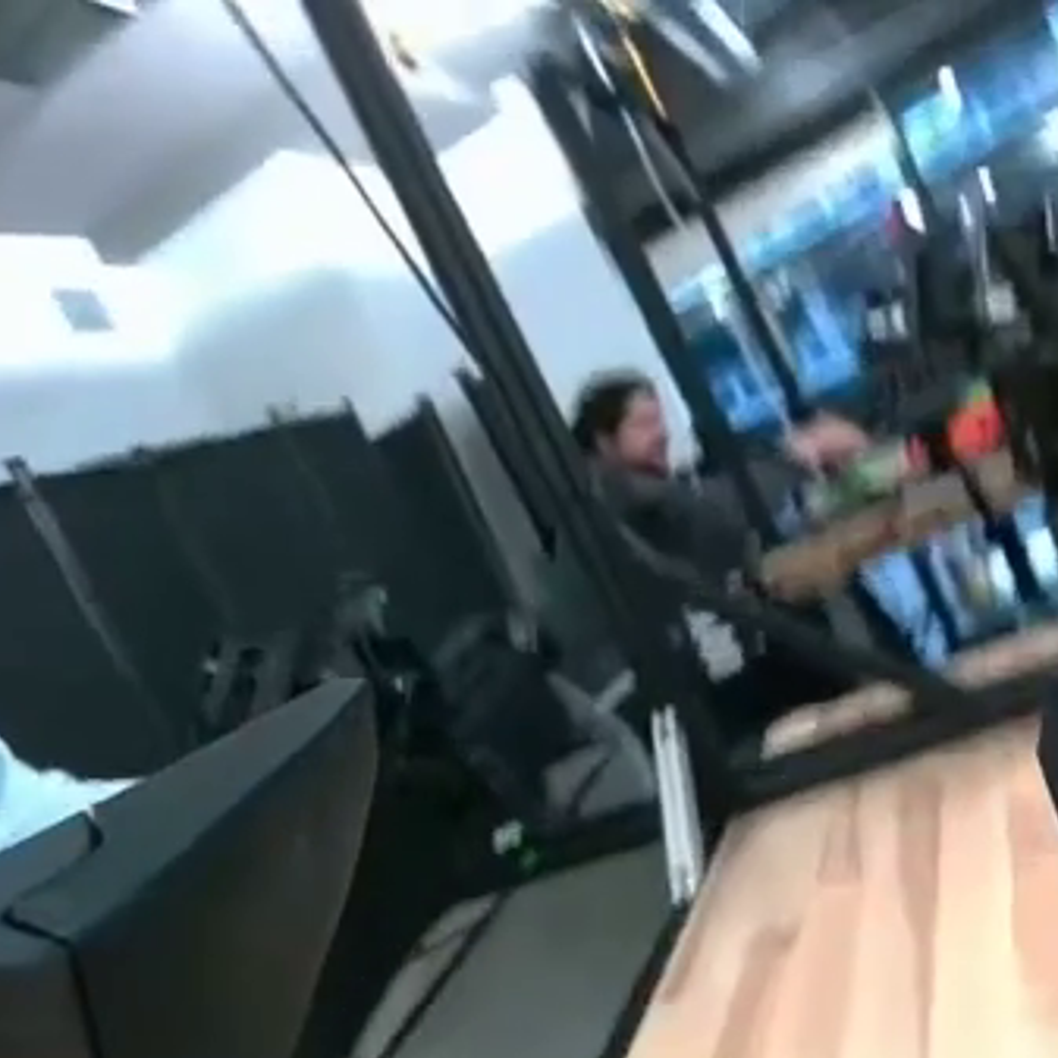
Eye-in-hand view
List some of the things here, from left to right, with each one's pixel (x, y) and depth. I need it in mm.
black partition panel: [145, 572]; 2031 mm
black partition panel: [274, 554]; 2331 mm
black partition panel: [375, 519]; 2672 mm
black partition panel: [447, 529]; 2729 mm
black metal post: [651, 632]; 832 mm
green object: [874, 475]; 1904 mm

